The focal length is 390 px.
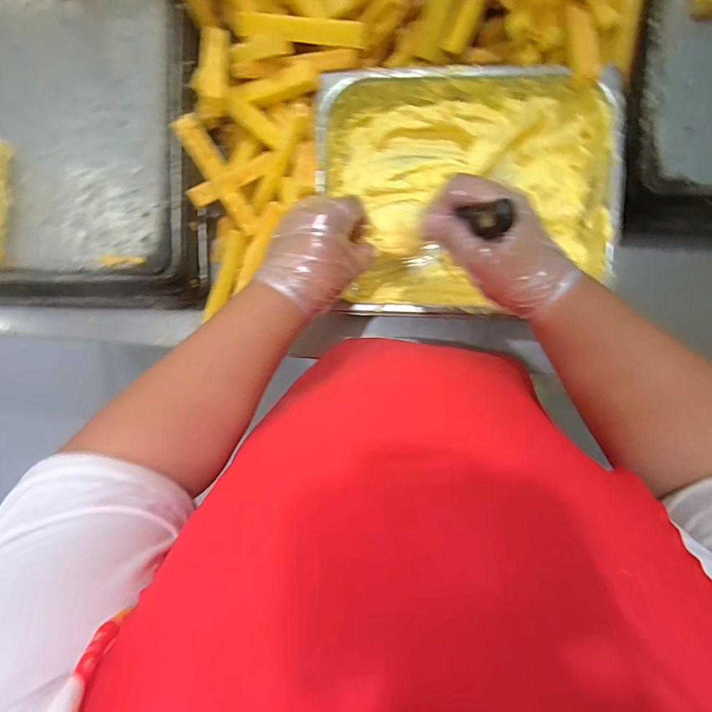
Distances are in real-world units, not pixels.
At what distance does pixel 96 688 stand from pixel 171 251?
0.388 metres

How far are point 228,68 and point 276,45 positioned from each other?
6.7 cm

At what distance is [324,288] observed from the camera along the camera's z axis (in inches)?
13.43

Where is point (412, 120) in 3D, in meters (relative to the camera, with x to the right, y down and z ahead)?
(0.066, -0.277, 0.460)

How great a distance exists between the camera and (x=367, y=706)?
9.6 centimetres

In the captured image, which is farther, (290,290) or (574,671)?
(290,290)

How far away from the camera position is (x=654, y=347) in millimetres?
268

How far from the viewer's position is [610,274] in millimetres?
405

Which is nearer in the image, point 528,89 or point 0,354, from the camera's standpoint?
point 528,89

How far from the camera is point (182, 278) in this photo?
0.459 m

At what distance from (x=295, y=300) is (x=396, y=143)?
28.0cm

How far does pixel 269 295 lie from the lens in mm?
325

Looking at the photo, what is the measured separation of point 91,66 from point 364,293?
0.394m

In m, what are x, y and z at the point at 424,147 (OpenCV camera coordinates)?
(0.082, -0.251, 0.471)

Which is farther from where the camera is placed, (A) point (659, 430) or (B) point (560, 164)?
(B) point (560, 164)

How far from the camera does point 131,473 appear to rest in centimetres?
25.4

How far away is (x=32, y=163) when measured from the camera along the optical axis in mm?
443

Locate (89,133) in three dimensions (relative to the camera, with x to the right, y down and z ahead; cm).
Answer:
(-30.0, -25.0, 44.0)

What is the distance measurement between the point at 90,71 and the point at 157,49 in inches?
3.31

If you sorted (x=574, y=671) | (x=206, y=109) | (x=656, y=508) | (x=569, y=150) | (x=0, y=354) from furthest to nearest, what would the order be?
1. (x=0, y=354)
2. (x=569, y=150)
3. (x=206, y=109)
4. (x=656, y=508)
5. (x=574, y=671)

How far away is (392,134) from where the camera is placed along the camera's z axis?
1.544 ft

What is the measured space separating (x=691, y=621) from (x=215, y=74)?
55.1 centimetres

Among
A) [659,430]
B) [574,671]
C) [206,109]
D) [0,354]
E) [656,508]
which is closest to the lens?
[574,671]
